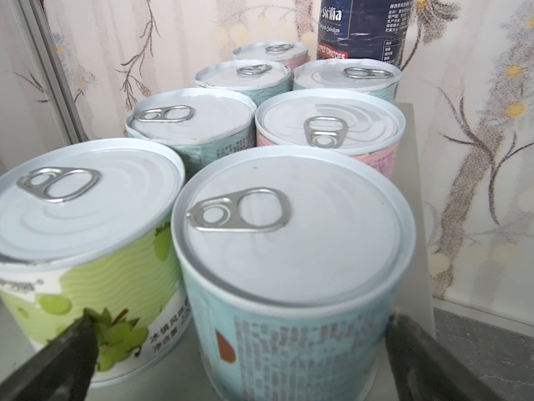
Shift the hand to face the lid at (x=350, y=123): how much over and up or down in millimeters? 57 right; 38 up
Shift the hand to face the teal can at (x=199, y=120): how much over and up or down in millimeters? 21 left; 35 up
Shift the hand to face the tall dark can at (x=365, y=11): how much over and up or down in millimeters? 97 right; 84 up
